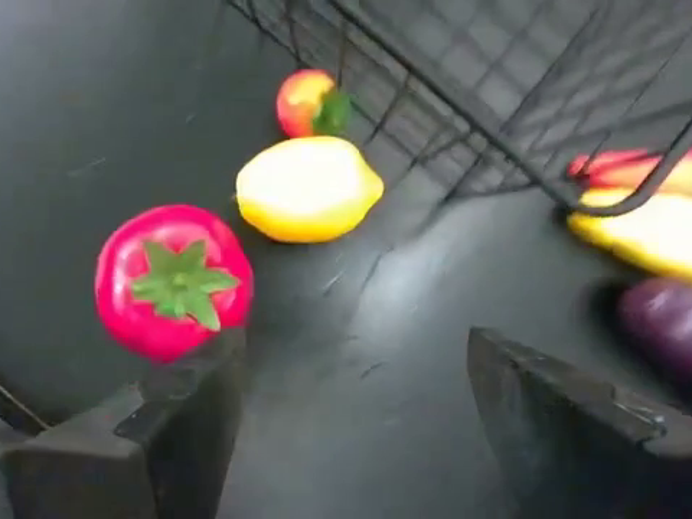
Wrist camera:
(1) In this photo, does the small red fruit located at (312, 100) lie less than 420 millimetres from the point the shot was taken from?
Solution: Yes
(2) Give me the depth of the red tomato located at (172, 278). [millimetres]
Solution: Estimated at 184 millimetres.
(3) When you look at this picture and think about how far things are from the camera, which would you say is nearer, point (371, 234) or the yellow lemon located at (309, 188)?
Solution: The yellow lemon located at (309, 188) is in front.
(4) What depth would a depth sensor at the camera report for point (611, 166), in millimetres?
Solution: Around 275 millimetres.
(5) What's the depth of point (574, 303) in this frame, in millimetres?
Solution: It's about 280 millimetres away.
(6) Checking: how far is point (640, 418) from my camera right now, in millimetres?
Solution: It's about 66 millimetres away.
